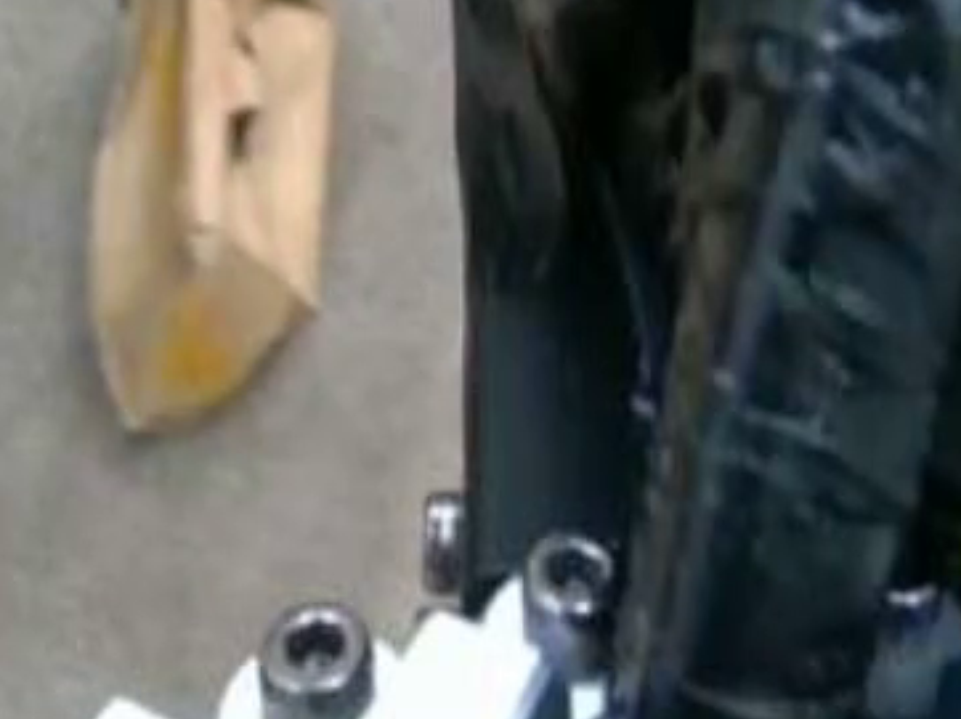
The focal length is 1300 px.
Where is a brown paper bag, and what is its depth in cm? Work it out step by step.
Position in the image: (211, 168)
Edge pixels: (94, 159), (327, 179)
Size in pixels = √((327 - 94)² + (179 - 159)²) = 234 px
True size ≈ 10.0 cm
Distance = focal length × true size / size in pixels = 1300 × 10.0 / 234 = 55.6 cm
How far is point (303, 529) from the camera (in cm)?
53.2
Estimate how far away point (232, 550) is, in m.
0.524
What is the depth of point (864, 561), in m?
0.080
